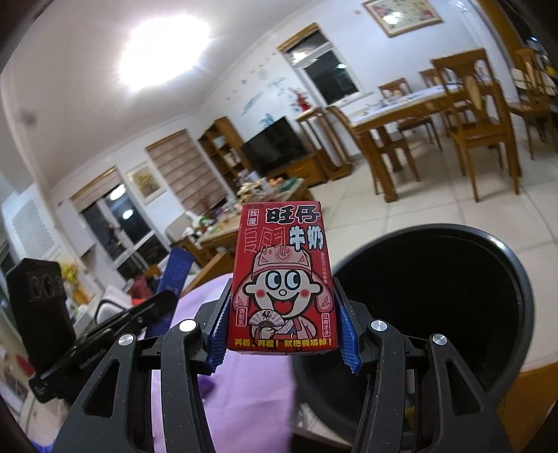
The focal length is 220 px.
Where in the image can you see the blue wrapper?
(176, 275)

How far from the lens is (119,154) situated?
10.333ft

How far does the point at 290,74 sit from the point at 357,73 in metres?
1.162

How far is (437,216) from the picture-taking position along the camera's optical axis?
1.325 meters

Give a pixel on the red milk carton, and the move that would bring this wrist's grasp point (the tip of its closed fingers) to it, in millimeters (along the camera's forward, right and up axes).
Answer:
[283,279], offset (-25, 0, 14)

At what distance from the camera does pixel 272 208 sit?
0.422 ft

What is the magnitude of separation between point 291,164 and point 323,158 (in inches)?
21.83

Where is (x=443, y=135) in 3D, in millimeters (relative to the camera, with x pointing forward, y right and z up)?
(2306, 2426, 1457)

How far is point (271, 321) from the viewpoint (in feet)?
0.306

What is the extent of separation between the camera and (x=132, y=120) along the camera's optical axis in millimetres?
2807

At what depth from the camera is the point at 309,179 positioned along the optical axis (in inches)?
139.44

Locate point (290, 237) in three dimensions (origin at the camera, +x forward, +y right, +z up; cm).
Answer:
(11.7, 0.5, -0.2)

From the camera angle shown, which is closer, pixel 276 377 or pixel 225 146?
pixel 276 377

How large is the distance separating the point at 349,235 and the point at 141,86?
136.10 inches

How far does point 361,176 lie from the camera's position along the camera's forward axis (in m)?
2.845

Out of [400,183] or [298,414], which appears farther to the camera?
[400,183]

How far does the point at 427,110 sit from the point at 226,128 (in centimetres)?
395.5

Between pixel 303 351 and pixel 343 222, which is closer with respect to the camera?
pixel 303 351

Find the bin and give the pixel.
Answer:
(506,265)

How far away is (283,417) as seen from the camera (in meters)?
0.163
